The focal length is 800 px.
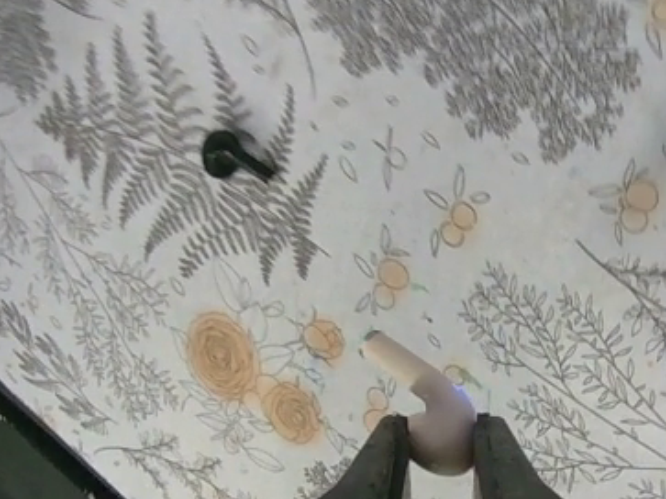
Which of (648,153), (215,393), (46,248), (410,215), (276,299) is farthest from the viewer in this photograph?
(46,248)

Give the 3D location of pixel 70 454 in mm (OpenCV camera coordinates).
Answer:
(-137, 109, 432)

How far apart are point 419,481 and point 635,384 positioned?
0.099 meters

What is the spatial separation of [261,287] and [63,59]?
13.4 cm

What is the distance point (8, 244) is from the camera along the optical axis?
1.377ft

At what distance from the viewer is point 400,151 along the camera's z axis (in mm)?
280

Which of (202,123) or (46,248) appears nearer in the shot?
(202,123)

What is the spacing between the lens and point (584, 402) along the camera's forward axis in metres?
0.256

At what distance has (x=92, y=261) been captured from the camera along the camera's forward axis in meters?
0.385

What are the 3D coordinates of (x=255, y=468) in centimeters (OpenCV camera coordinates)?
(-3.4, 9.7, 35.2)

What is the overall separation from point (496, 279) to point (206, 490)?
7.39 inches

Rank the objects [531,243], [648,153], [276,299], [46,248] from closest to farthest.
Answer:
[648,153] < [531,243] < [276,299] < [46,248]

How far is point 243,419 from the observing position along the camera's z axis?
351 mm

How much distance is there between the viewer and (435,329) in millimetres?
285

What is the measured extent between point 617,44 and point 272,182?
13.9cm

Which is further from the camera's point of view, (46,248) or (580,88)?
(46,248)

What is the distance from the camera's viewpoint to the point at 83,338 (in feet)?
1.320

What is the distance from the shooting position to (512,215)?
25.9cm

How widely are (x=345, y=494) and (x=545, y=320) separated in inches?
6.83

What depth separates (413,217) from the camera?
0.925ft

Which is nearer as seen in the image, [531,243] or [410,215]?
[531,243]

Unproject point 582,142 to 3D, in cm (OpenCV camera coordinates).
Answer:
(7.7, -3.3, 24.1)

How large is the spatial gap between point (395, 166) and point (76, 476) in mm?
262
